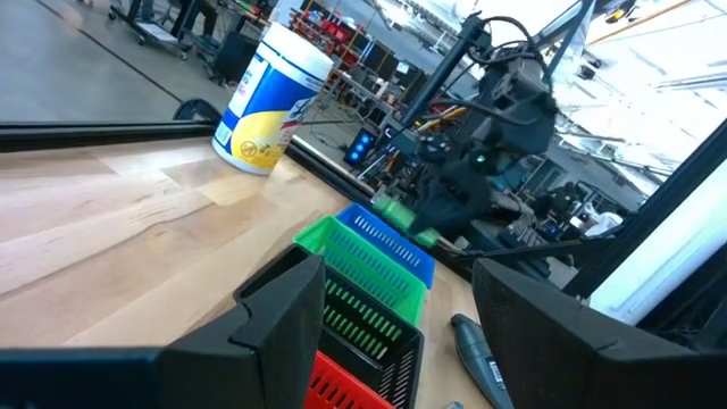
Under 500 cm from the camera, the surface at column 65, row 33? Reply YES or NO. YES
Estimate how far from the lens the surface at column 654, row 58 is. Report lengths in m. Roughly 3.862 m from the viewpoint.
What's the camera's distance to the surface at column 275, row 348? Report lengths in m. 0.065 m from the camera.
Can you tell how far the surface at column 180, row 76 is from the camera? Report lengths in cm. About 329.9 cm from the camera.
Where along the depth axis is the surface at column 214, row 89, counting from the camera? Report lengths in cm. Roughly 352.6 cm from the viewpoint.
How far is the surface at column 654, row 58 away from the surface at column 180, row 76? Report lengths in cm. Somewhere around 479.8 cm.
